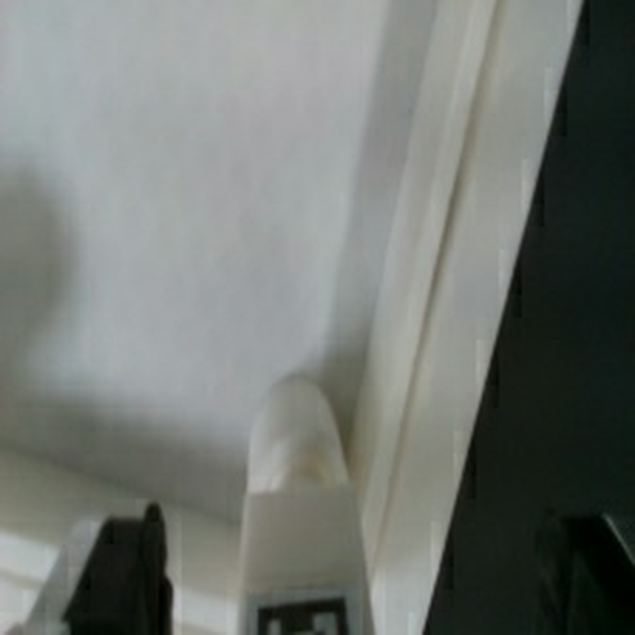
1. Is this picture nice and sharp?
No, the picture is quite blurry and lacks fine detail.
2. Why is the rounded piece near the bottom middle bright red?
It isn't red; the rounded piece near the bottom middle is white or cream.
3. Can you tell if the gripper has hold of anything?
I can't see the gripper clearly holding anything, though the blur makes it hard to be certain about contact.
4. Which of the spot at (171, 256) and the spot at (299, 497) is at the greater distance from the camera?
The spot at (171, 256)
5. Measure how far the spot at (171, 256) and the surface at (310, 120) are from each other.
Approx. 2 inches
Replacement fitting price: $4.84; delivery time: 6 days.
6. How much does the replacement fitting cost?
The replacement fitting costs $4.84.
